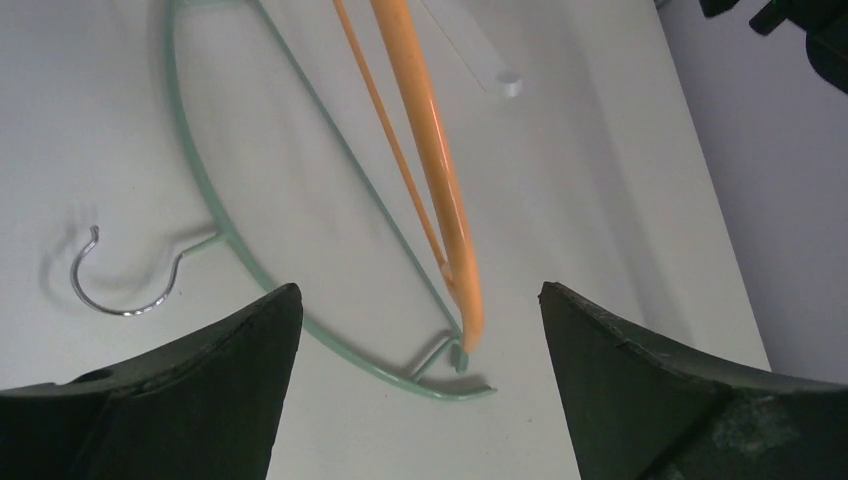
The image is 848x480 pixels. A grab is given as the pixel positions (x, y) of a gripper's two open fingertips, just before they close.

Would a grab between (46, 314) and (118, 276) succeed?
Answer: Yes

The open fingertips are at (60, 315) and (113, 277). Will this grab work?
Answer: Yes

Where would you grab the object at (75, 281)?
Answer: [[54, 308], [110, 281]]

